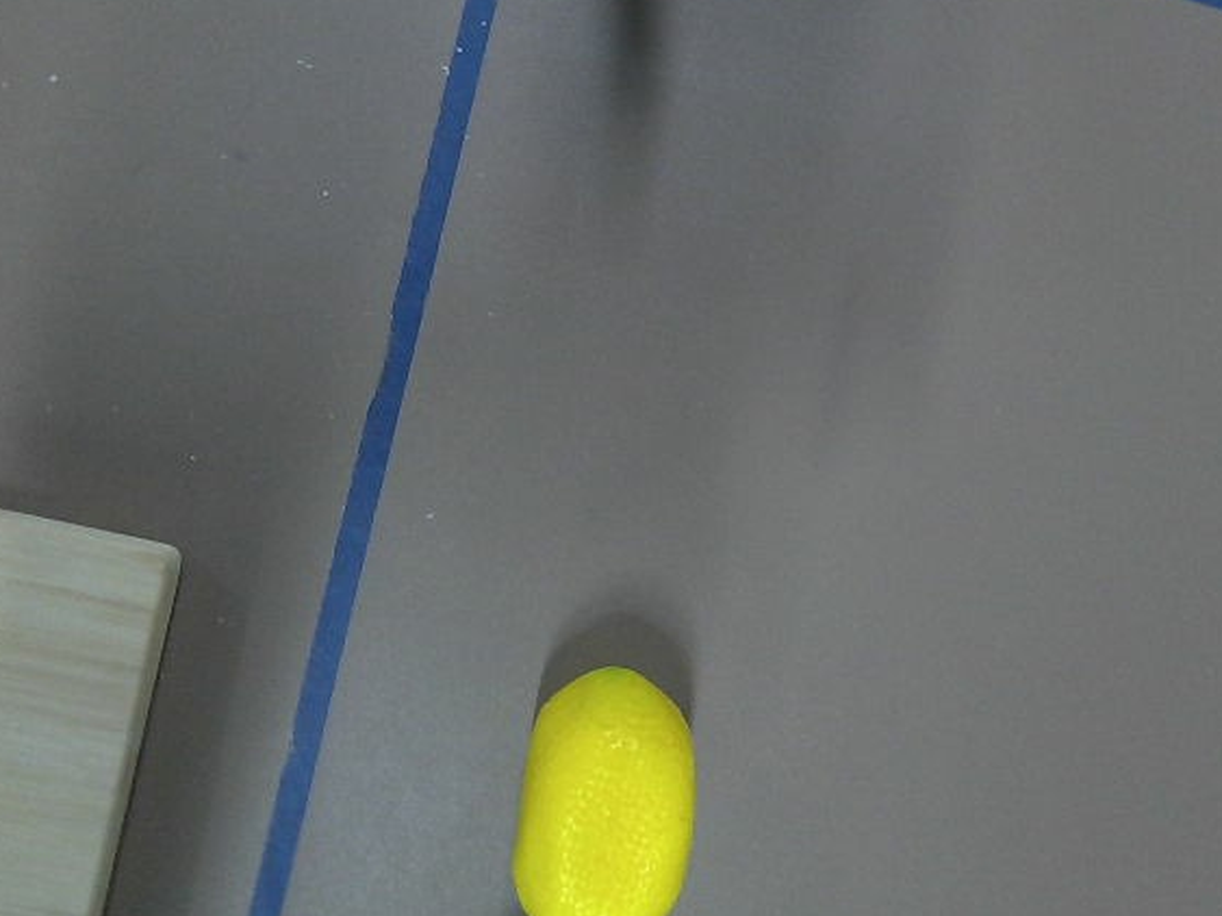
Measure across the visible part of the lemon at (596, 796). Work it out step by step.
Physical size ≈ 5.1 cm
Opposite edges: (523, 787), (693, 810)
Size in the image = √((693 − 523)² + (810 − 787)²) = 172 px
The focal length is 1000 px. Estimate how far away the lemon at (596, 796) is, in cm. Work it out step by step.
Distance = focal length × physical size ÷ size in the image = 1000 × 5.1 ÷ 172 = 29.7 cm
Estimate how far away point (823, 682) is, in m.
0.335
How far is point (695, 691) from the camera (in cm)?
33.2
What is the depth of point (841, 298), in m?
0.336
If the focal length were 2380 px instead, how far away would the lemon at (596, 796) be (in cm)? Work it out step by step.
Distance = focal length × physical size ÷ size in the image = 2380 × 5.1 ÷ 172 = 70.6 cm
